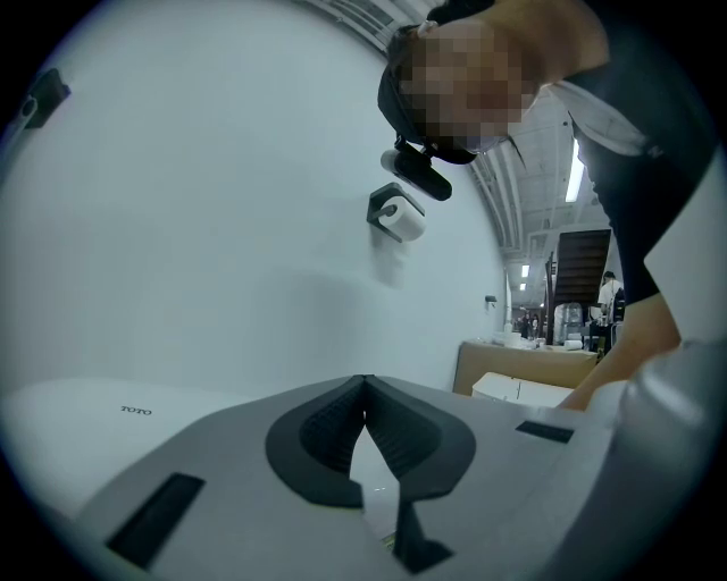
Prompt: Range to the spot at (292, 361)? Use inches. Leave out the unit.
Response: 12.6

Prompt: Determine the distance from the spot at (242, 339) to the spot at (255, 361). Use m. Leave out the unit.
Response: 0.046

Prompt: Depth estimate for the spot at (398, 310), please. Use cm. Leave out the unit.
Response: 55.0

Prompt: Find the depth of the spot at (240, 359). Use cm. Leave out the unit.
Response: 25.5

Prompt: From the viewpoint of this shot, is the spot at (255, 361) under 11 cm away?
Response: no

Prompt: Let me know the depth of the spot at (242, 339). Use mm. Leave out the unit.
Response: 260

